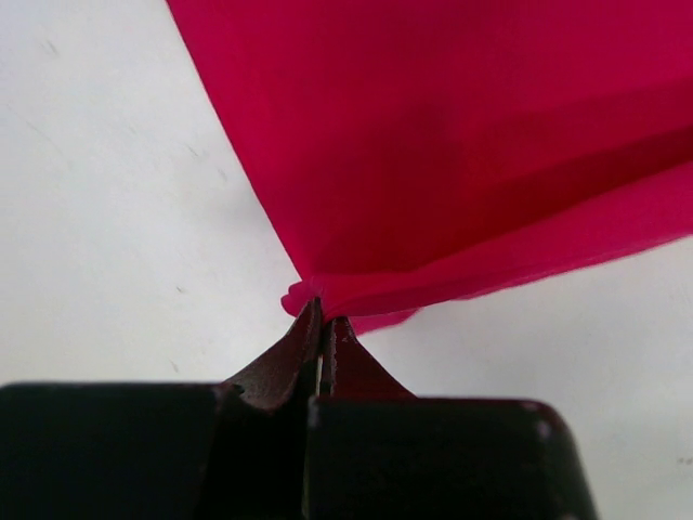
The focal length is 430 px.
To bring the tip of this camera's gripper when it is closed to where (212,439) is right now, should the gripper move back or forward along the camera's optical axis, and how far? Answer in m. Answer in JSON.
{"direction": "back", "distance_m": 0.115}

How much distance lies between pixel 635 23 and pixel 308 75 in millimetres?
125

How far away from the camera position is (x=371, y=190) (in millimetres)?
187

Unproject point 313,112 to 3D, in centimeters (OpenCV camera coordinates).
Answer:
(-1.3, -6.3, 17.6)

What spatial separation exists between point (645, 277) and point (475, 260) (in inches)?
3.57

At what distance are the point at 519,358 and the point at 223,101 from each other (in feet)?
0.65

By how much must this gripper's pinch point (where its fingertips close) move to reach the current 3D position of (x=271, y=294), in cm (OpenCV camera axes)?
(-3.1, -0.2, 6.6)

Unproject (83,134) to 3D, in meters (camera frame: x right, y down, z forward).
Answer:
(-0.114, -0.056, 0.183)

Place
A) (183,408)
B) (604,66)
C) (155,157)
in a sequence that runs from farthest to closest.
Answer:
(155,157)
(604,66)
(183,408)

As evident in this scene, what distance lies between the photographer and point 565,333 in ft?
0.73

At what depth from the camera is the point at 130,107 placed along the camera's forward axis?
0.18 meters

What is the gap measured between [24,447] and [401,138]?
0.551 feet

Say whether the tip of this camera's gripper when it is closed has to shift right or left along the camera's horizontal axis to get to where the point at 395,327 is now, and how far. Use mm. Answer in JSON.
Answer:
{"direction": "right", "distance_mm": 33}

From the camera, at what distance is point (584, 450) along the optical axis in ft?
0.86

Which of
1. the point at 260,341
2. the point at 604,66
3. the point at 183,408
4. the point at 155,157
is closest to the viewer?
the point at 183,408

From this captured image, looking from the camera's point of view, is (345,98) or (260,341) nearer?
(345,98)

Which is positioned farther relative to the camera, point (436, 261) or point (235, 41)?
point (436, 261)

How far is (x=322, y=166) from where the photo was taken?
0.605 ft

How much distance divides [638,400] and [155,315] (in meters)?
0.28

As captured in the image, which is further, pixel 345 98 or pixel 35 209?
pixel 35 209

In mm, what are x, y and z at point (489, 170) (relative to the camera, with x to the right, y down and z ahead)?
(62, -40, 181)

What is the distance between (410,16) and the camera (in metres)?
0.16

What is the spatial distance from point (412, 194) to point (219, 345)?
13.1 centimetres

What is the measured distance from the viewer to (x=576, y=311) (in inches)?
8.56

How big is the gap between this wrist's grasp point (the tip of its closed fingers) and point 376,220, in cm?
5.9

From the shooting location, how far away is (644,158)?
17.6 cm

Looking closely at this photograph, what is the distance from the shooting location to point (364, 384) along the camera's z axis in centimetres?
8.0
